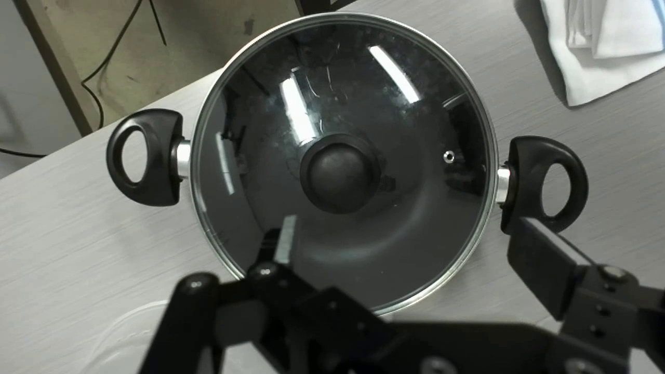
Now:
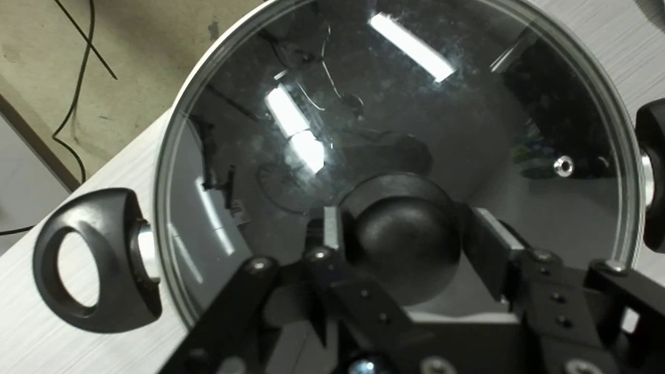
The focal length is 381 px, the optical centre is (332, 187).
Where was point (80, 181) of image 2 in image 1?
[94, 128]
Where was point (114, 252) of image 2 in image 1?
[161, 150]
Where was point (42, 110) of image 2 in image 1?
[77, 58]
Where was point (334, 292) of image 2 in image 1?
on the gripper
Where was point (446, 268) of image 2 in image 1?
[362, 189]
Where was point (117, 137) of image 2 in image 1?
[138, 98]
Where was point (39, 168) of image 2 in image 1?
[60, 108]
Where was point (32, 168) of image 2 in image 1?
[55, 106]
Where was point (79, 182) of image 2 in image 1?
[92, 129]
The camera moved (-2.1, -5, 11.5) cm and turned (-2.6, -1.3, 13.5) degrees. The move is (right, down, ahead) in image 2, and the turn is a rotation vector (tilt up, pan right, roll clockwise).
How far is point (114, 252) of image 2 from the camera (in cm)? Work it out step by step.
In image 1: (161, 150)
Lens distortion: small
Corrected for the turn = (161, 150) rotated by (2.6, 1.3, -13.5) degrees = (165, 173)
Parallax in y = 173 - 252 = -79 px
Pixels from centre = 173 - 187 = -14 px
Depth = (focal length × move down - pixels from centre × move ahead) / parallax = (381 × (-5) - (-14) × 11.5) / (-79) = (-1905 - (-161)) / (-79) = -1744 / (-79) = 22.1 cm
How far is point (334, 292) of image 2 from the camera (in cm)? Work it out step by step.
In image 1: it moves with the camera, so can't triangulate
Estimated depth ≈ 9.9 cm
